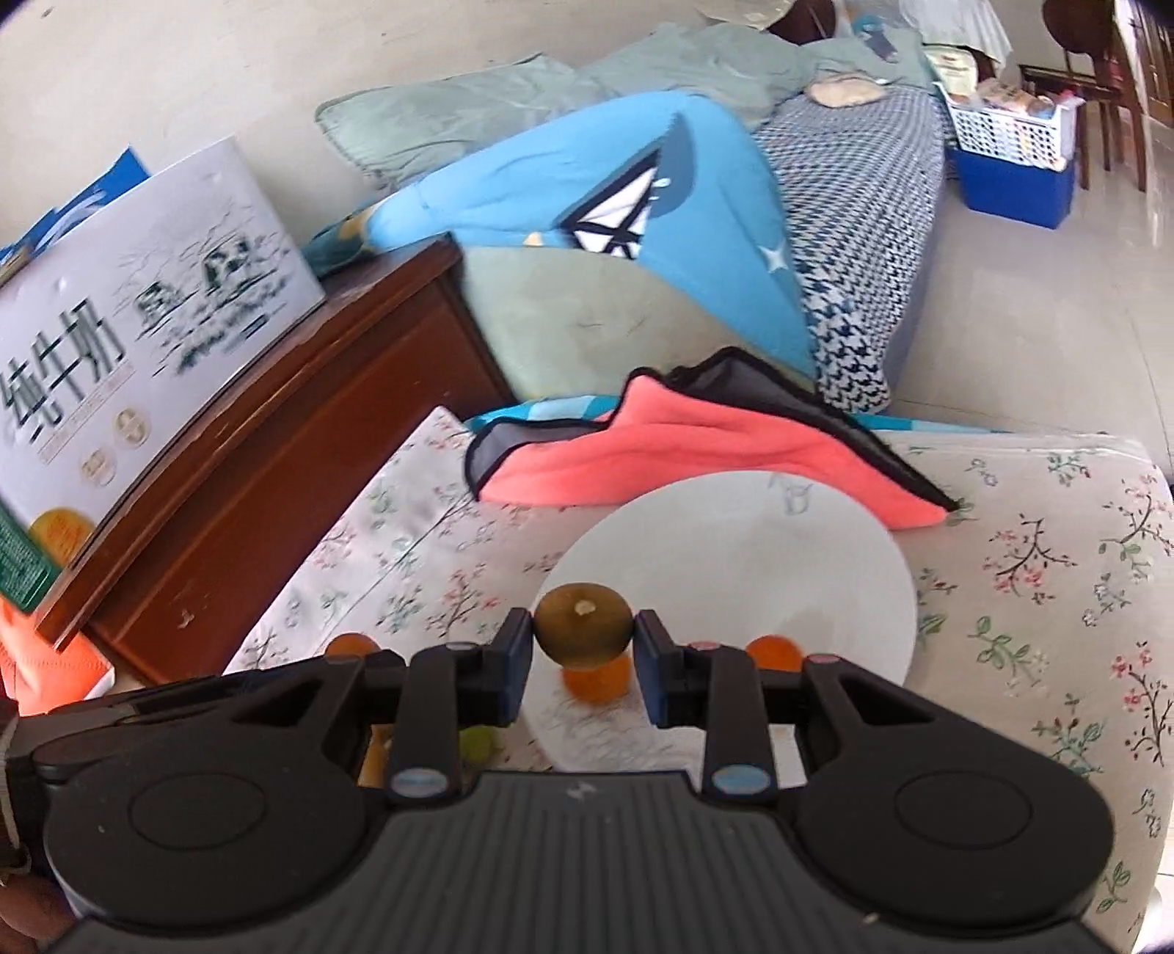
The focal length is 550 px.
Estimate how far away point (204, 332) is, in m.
0.364
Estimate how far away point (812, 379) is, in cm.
39.5
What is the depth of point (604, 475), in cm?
37.3
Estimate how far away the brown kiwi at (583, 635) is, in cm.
14.9
